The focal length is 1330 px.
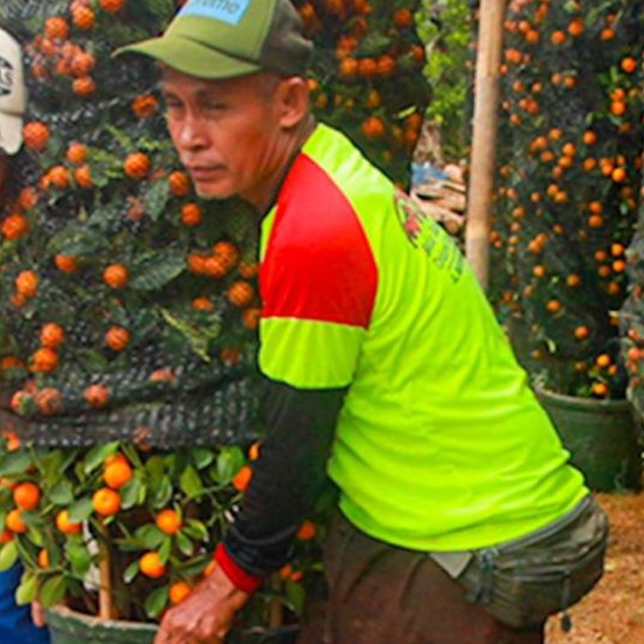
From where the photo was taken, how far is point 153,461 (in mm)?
2532

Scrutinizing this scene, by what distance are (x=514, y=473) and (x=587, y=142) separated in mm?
3933

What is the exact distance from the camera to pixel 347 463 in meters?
2.33

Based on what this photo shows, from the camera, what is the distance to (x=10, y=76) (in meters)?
2.53

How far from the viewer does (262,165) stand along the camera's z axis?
7.35ft

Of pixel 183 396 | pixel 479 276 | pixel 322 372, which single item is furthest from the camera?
pixel 479 276

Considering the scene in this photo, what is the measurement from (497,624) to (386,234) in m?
0.71

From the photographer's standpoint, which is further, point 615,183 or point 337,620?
point 615,183

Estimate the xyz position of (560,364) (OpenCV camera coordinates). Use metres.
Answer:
(1.17, 0.21, 6.50)

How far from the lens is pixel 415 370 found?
7.30 feet

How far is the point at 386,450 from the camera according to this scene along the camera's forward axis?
2.28m

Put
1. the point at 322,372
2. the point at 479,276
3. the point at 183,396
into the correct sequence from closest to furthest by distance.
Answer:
1. the point at 322,372
2. the point at 183,396
3. the point at 479,276

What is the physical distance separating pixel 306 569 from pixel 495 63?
307 cm

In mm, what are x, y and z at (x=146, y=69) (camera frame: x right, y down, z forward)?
(-332, -478, 2504)

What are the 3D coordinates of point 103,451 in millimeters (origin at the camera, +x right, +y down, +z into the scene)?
(-413, 244, 2523)

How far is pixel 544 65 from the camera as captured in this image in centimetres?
615

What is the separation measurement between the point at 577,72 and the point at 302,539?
400cm

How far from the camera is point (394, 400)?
7.34 ft

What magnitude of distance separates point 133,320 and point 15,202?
343 mm

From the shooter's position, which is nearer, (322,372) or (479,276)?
(322,372)

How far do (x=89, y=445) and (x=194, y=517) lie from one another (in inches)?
9.6

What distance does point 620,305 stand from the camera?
20.8 ft

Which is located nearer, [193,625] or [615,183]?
[193,625]
